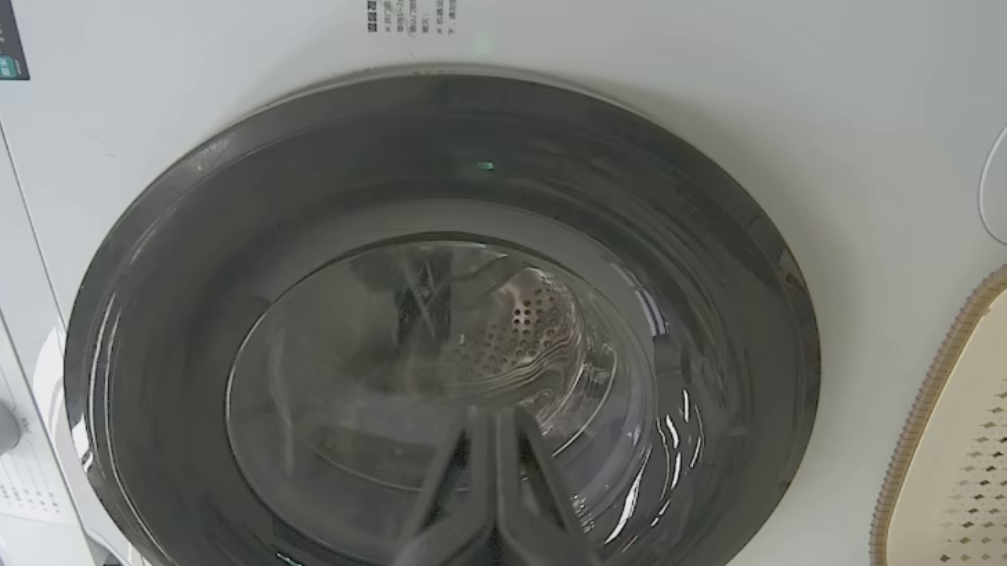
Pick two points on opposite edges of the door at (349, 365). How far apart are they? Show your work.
Real size ≈ 43.6 cm
Edge pixels: (66, 398), (813, 312)
Apparent size = √((813 − 66)² + (398 − 312)²) = 752 px
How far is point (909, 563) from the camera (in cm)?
48.2
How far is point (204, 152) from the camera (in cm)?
32.4
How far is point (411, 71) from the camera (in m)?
0.353
